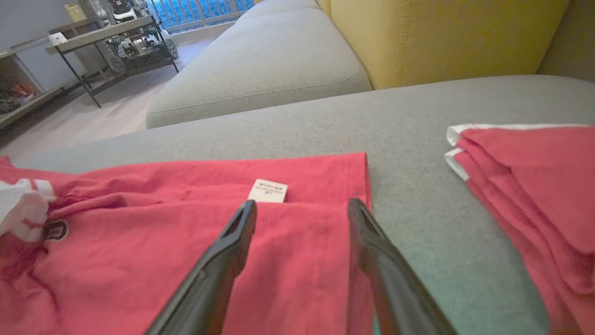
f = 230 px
the spot at (x=399, y=40) distance from lens	16.2 inches
the spot at (x=432, y=142) distance from lens	8.4 inches
the spot at (x=385, y=20) distance from lens	16.6 inches
the spot at (x=228, y=127) distance from lens	12.2 inches
the spot at (x=169, y=45) distance from lens	92.7 inches
the spot at (x=377, y=158) distance from lens	8.2 inches
viewer distance to the spot at (x=203, y=320)	2.3 inches
